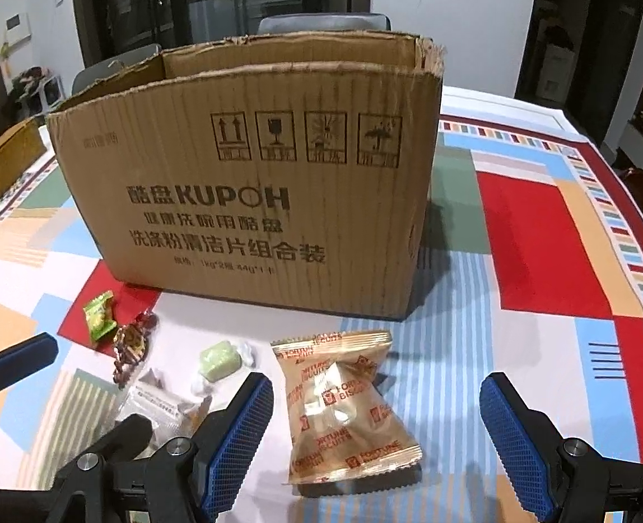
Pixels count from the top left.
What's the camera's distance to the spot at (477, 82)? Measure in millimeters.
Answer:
1119 millimeters
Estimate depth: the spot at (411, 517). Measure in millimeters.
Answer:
133 millimeters
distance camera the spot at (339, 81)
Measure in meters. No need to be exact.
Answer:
0.12 meters
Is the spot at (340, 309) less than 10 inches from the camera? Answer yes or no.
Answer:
Yes
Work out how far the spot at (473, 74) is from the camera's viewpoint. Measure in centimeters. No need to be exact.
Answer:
110 centimeters
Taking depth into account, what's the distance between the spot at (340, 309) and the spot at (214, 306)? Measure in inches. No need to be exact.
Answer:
4 inches
